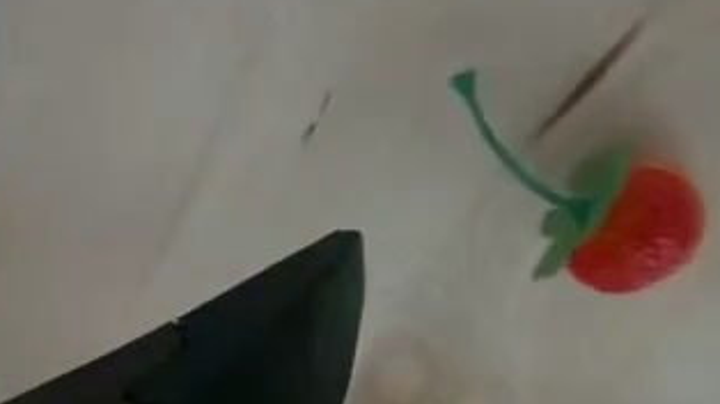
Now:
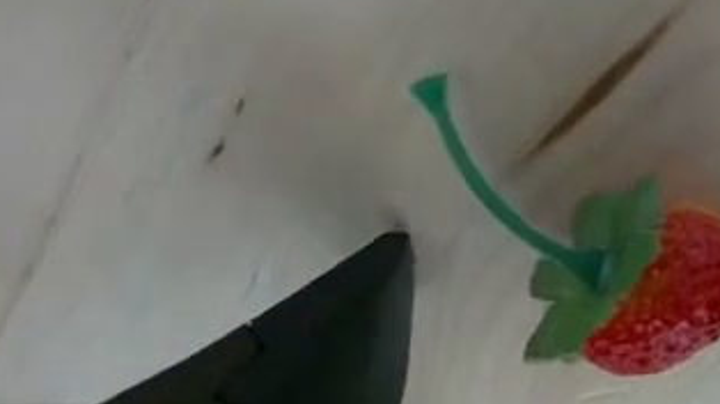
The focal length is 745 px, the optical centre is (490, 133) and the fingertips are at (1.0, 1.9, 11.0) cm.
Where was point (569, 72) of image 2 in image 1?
[566, 67]
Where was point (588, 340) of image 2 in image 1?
[577, 263]
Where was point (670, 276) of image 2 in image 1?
[636, 214]
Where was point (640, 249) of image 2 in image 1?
[618, 193]
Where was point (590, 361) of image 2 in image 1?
[580, 281]
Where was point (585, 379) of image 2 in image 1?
[579, 295]
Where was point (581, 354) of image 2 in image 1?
[573, 275]
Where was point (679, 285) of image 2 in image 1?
[644, 221]
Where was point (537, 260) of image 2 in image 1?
[546, 209]
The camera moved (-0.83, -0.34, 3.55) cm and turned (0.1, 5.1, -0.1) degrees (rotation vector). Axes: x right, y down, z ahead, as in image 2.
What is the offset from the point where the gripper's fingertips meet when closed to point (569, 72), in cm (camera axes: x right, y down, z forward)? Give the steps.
Match in image 1: (566, 67)
Lens distortion: small
With the camera's turn undone = (566, 67) rotated by (-0.1, -5.1, 0.1) degrees = (500, 69)
Disparity in x = 500 − 569 = -69 px
Pixels from centre = 500 − 490 = 10 px
Depth = (focal length × move right − pixels from centre × move ahead) / disparity = (745 × (-0.83) − 10 × 3.55) / (-69) = (-618.35 − 35.5) / (-69) = -653.85 / (-69) = 9.5 cm
Right of the camera = (x − centre x) × depth / focal length = (569 − 490) × 9.5 / 745 = 1.0 cm
Down from the camera = (y − centre y) × depth / focal length = (72 − 133) × 9.5 / 745 = -0.8 cm
From the fingertips = (right, down, depth) − fingertips = (1.0, -0.8, 9.5) − (1.0, 1.9, 11.0) = (0.0, -2.7, -1.5) cm
Between the fingers? no
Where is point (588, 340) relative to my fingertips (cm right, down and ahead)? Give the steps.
Match in image 1: (577, 263)
Lens distortion: small
With the camera's turn undone = (577, 263) rotated by (-0.1, -5.1, 0.1) degrees = (510, 264)
Disparity in x = 510 − 588 = -78 px
Pixels from centre = 510 − 490 = 20 px
Depth = (focal length × move right − pixels from centre × move ahead) / disparity = (745 × (-0.83) − 20 × 3.55) / (-78) = (-618.35 − 71) / (-78) = -689.35 / (-78) = 8.8 cm
Right of the camera = (x − centre x) × depth / focal length = (588 − 490) × 8.8 / 745 = 1.2 cm
Down from the camera = (y − centre y) × depth / focal length = (340 − 133) × 8.8 / 745 = 2.4 cm
From the fingertips = (right, down, depth) − fingertips = (1.2, 2.4, 8.8) − (1.0, 1.9, 11.0) = (0.2, 0.5, -2.2) cm
Between the fingers? yes
